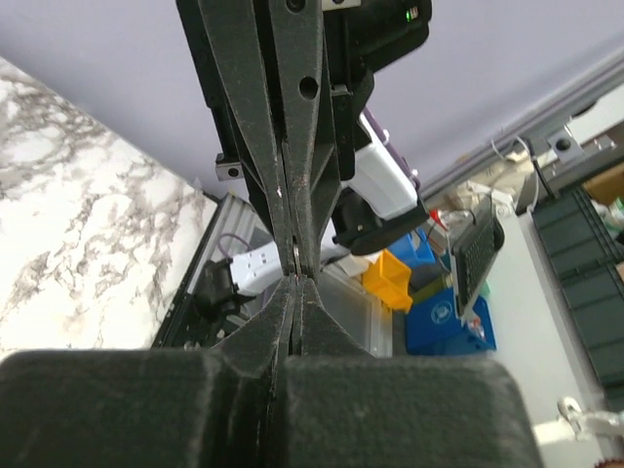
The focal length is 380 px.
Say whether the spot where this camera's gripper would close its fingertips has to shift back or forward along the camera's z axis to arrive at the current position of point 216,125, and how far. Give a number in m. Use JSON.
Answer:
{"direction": "forward", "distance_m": 0.054}

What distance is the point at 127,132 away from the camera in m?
0.818

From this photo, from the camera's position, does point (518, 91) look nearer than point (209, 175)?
Yes

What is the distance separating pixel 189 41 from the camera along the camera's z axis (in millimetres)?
168

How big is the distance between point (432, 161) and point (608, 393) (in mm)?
1797

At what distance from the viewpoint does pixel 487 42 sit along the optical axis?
24.19 inches

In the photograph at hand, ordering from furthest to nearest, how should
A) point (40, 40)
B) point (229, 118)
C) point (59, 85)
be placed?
1. point (59, 85)
2. point (40, 40)
3. point (229, 118)

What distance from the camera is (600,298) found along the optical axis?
204.4 centimetres

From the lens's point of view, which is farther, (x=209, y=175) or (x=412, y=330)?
(x=412, y=330)

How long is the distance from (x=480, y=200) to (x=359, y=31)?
85.5 centimetres

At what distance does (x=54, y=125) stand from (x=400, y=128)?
653 millimetres

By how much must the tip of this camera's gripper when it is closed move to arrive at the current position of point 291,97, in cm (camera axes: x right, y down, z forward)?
(-0.4, -7.8, 1.1)

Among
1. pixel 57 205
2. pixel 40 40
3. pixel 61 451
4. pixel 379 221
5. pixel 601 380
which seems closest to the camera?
pixel 61 451

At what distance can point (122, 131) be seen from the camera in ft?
2.682

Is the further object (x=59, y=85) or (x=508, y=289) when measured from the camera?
(x=508, y=289)

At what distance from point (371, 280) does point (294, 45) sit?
3.210ft

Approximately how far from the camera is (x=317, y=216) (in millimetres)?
187

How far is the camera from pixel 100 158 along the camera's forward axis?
29.09 inches

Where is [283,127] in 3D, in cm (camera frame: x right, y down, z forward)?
(-1.4, -4.8, 16.4)

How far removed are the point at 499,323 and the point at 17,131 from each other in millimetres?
2565

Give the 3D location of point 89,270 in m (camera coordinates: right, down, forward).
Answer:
(-0.372, 0.053, 0.625)

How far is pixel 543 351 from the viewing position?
2134mm

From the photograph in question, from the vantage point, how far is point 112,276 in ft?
2.122

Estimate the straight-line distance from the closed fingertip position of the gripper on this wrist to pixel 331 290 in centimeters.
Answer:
87.6

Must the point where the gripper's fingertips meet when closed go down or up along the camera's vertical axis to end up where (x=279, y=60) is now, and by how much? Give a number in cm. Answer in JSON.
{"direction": "up", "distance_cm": 9.2}

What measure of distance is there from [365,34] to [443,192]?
23.91 inches

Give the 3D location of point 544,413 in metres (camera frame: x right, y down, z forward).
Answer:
(1.197, 0.912, 1.965)
